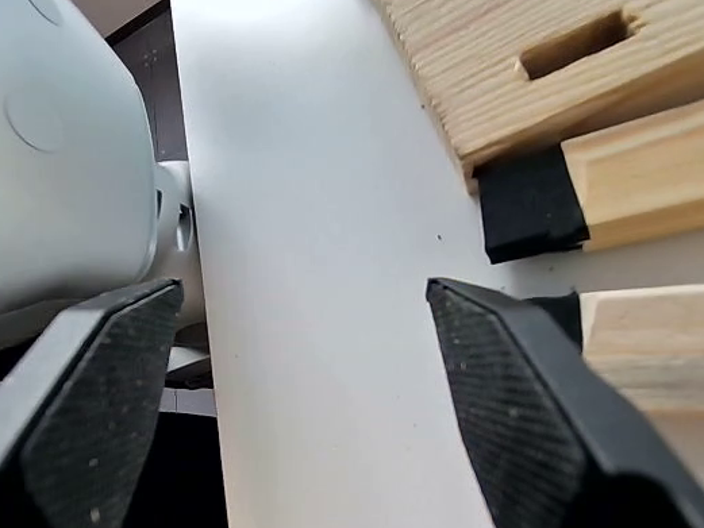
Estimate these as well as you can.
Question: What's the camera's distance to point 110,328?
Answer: Somewhere near 6.6 cm.

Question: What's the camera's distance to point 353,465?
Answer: Somewhere near 15.8 cm.

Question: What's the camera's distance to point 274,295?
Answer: Somewhere near 19.5 cm.

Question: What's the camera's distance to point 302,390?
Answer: Somewhere near 17.4 cm.

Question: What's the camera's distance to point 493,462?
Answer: Somewhere near 7.2 cm.

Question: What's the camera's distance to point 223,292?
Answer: Somewhere near 20.6 cm.

